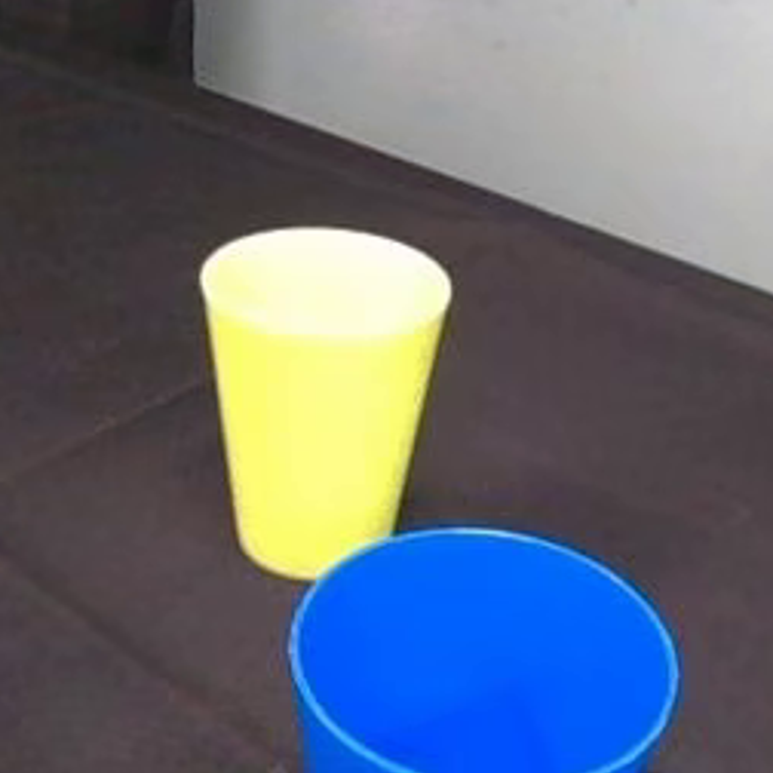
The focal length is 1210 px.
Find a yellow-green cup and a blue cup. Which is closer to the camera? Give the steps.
Yellow-green cup: pixel (314, 480), depth ≈ 31.3 cm
Blue cup: pixel (486, 679), depth ≈ 24.0 cm
Depths: 24.0 < 31.3
Closer to the camera: blue cup
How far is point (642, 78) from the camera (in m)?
0.81
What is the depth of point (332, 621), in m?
0.21
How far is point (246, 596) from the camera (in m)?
0.33
